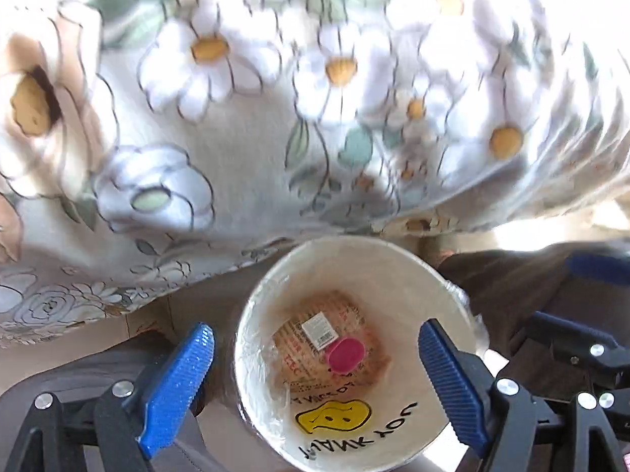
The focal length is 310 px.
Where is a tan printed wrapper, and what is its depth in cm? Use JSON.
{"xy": [315, 339], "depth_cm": 48.3}
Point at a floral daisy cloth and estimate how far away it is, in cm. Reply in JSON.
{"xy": [265, 87], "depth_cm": 9.6}
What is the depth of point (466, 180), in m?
0.15
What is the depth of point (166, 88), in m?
0.09
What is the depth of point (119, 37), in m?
0.07
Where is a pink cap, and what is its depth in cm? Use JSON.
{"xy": [345, 356], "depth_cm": 48.7}
